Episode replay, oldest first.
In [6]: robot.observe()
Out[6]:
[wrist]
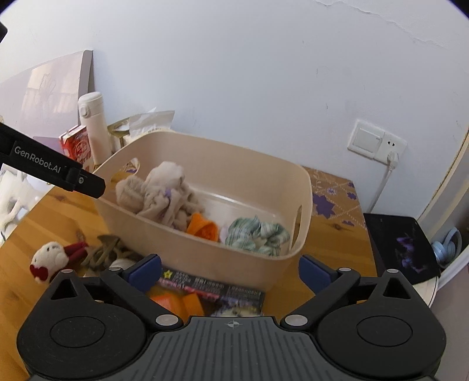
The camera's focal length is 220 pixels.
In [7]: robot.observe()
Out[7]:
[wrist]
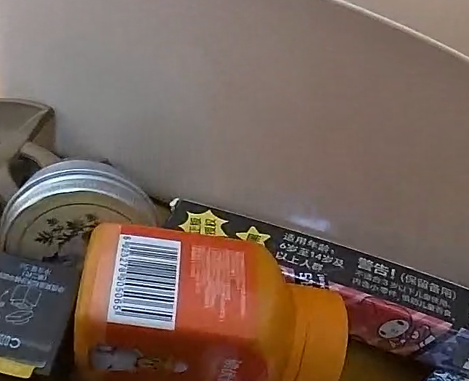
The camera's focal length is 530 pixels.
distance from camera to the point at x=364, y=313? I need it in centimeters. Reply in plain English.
In this image, the depth of the point at x=364, y=313 is roughly 17 centimetres.
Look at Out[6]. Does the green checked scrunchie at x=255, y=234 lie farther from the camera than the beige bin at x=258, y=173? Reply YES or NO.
NO.
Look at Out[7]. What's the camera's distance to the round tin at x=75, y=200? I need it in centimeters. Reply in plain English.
The range from the camera to the round tin at x=75, y=200 is 16 centimetres.
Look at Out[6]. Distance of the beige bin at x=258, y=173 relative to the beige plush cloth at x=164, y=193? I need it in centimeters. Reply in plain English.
The distance of the beige plush cloth at x=164, y=193 from the beige bin at x=258, y=173 is about 17 centimetres.
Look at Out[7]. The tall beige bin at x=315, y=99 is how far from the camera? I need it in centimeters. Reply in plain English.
In camera coordinates, the tall beige bin at x=315, y=99 has a depth of 15 centimetres.
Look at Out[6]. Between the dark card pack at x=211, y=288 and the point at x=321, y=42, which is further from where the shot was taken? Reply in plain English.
For the point at x=321, y=42 versus the dark card pack at x=211, y=288, the deeper object is the point at x=321, y=42.
